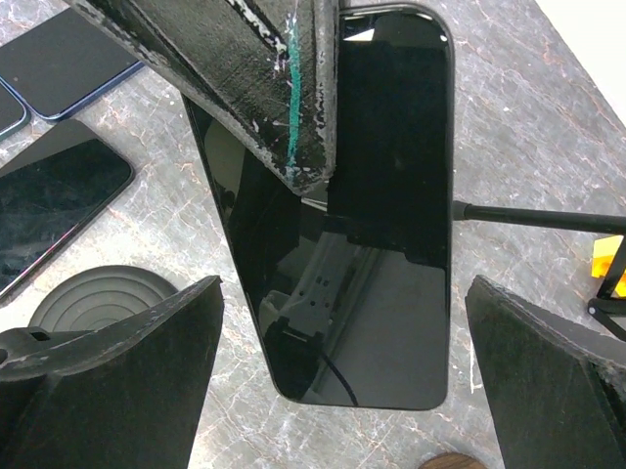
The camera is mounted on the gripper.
(1) How far is the slim black phone @ x=340, y=249 laterally from where the fingertips are, in metres?
Solution: 0.001 metres to the left
